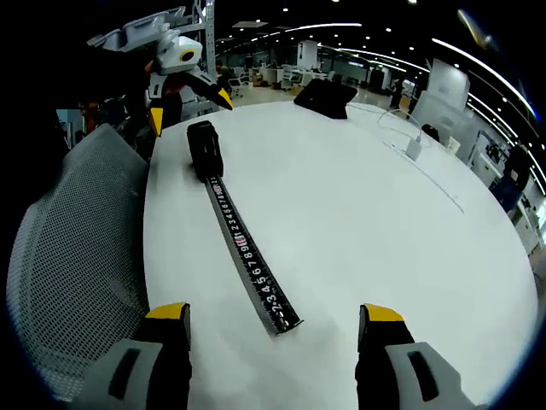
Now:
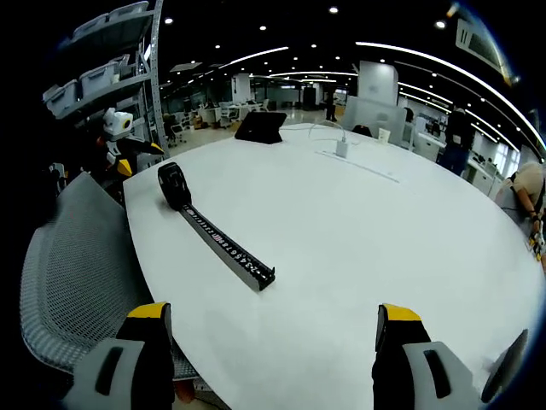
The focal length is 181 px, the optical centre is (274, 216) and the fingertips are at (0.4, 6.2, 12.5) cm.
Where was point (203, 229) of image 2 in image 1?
[224, 217]
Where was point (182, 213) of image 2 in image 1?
[208, 188]
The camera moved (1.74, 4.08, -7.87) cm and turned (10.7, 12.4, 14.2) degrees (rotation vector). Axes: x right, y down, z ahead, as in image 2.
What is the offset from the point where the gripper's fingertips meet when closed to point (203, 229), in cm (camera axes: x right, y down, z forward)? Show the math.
Match in image 1: (224, 217)
Lens distortion: small
Without the rotation = (224, 217) rotated by (-10.7, -12.4, -14.2) degrees = (183, 272)
Parallax in y = 272 - 229 = 43 px
Pixels from centre = 272 - 216 = 56 px
Depth = (focal length * move down - pixels from centre * move ahead) / parallax = (181 * 4.08 - 56 * (-7.87)) / 43 = (738.48 - (-440.72)) / 43 = 1179.2 / 43 = 27.4 cm
Right of the camera ~ -11.4 cm
Down from the camera ~ 2.1 cm
From the fingertips = (right, down, depth) - fingertips = (-11.4, 2.1, 27.4) - (0.4, 6.2, 12.5) = (-11.8, -4.1, 14.9) cm
Would the fingertips close on that exact spot? no
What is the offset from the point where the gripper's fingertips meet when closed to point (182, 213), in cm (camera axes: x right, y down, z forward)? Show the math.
Match in image 1: (208, 188)
Lens distortion: small
Without the rotation = (208, 188) rotated by (-10.7, -12.4, -14.2) degrees = (158, 245)
Parallax in y = 245 - 213 = 32 px
Pixels from centre = 245 - 216 = 29 px
Depth = (focal length * move down - pixels from centre * move ahead) / parallax = (181 * 4.08 - 29 * (-7.87)) / 32 = (738.48 - (-228.23)) / 32 = 966.71 / 32 = 30.2 cm
Right of the camera ~ -16.8 cm
Down from the camera ~ -0.5 cm
From the fingertips = (right, down, depth) - fingertips = (-16.8, -0.5, 30.2) - (0.4, 6.2, 12.5) = (-17.2, -6.7, 17.7) cm
Would the fingertips close on that exact spot? no
